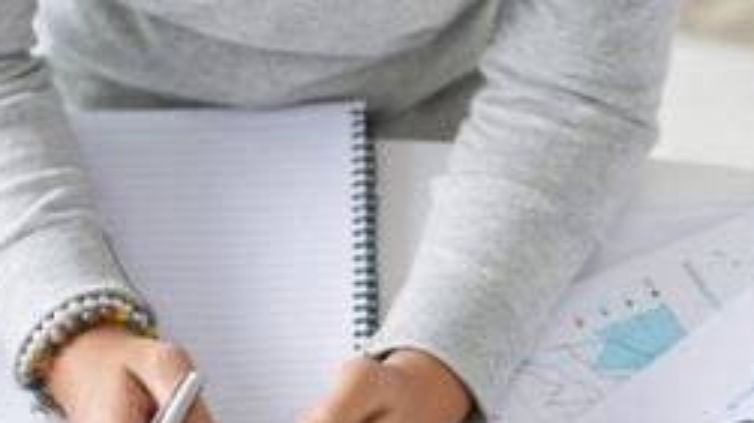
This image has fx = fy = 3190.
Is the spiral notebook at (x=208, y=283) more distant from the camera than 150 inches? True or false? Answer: false
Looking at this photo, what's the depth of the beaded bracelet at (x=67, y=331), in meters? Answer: 1.597 meters
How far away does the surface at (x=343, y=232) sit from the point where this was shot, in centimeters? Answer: 167.7 centimeters
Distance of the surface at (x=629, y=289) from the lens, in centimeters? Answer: 168.1 centimeters
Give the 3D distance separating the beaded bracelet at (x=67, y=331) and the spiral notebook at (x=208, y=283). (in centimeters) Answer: 9.0 centimeters
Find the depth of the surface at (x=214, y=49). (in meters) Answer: 1.773 meters
